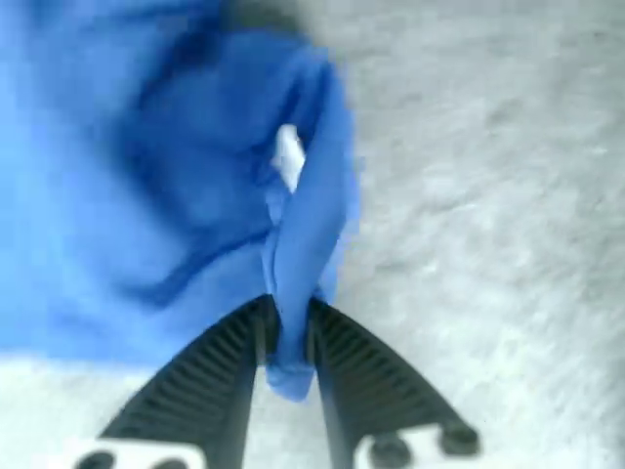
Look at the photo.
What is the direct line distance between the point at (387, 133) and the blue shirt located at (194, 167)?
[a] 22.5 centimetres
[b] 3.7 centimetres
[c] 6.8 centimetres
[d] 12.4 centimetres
c
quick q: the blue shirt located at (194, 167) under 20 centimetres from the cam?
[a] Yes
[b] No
a
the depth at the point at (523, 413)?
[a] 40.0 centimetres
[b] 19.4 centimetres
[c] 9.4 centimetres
b
